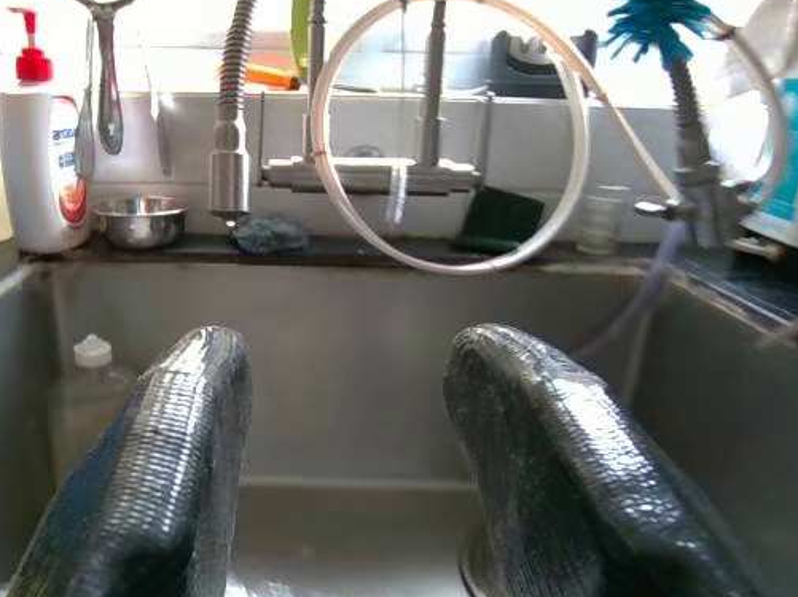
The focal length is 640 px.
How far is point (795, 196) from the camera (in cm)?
48.1
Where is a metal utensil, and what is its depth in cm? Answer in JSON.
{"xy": [137, 220], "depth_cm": 54.6}
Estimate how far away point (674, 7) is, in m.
0.359
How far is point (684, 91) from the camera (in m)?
0.390
